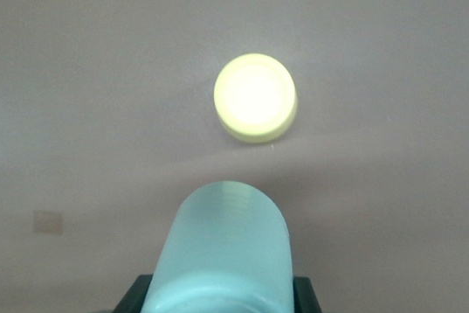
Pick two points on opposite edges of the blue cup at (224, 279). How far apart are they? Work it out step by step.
Real span ≈ 5.4 cm
Edge pixels: (152, 279), (292, 279)
Span in pixels = 292 − 152 = 140 px
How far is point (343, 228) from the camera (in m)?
0.326
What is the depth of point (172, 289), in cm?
11.4
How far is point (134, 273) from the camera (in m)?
0.342
